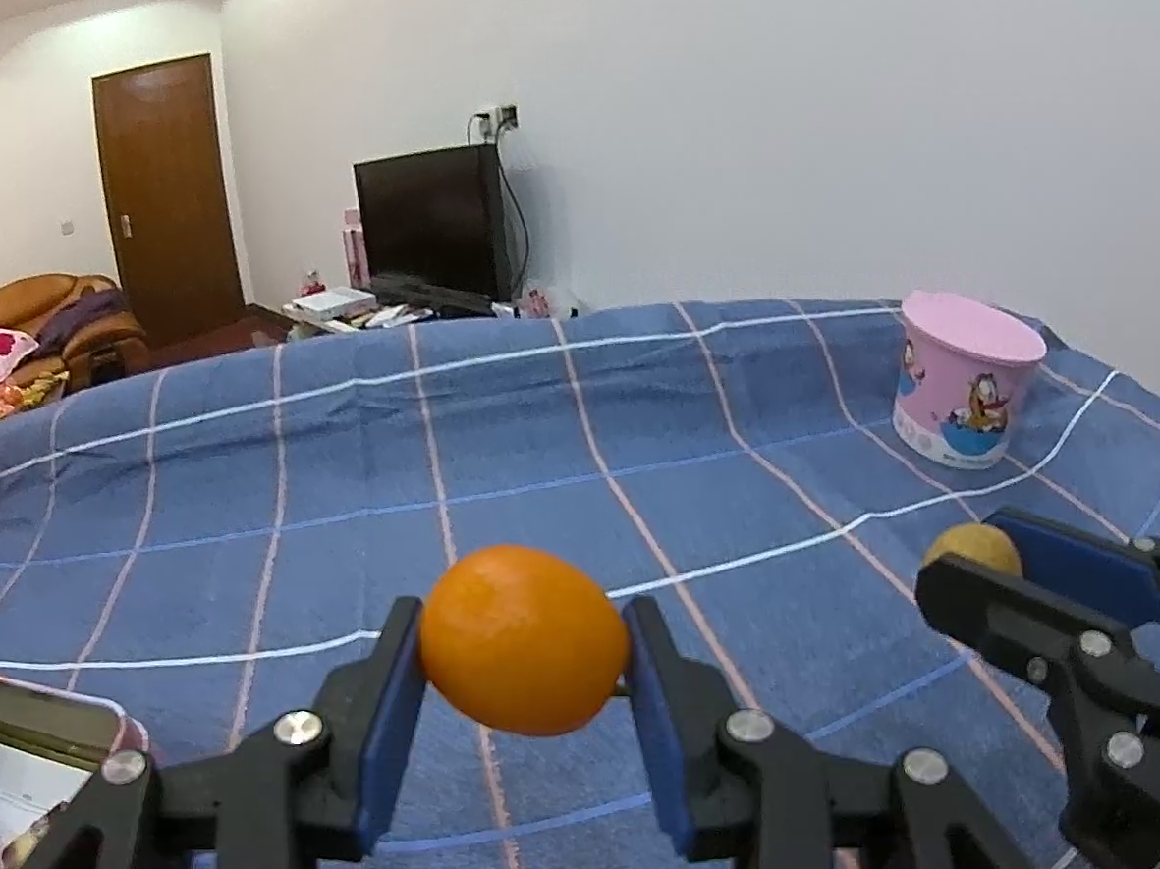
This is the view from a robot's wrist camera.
Query: Which one is physically more compact, the pink cartoon mug or the orange oval fruit @ x=522, y=639?
Result: The orange oval fruit
Query: Along the camera's axes, how far is it from the pink cartoon mug @ x=969, y=360 to the orange oval fruit @ x=522, y=639 in each of left/right, up/down and forward/back?
Result: Left by 24.7 centimeters; down by 8.5 centimeters; back by 16.7 centimeters
Query: To get to the television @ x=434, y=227 in this view, which way must the pink cartoon mug slide, left or right?
Result: Left
Query: Moving the pink cartoon mug toward the television: up or down, as seen in the picture?
Result: Up
Query: i need to know: does the television go farther from the camera or closer to the camera when it's moved to the pink cartoon mug?
Result: Closer
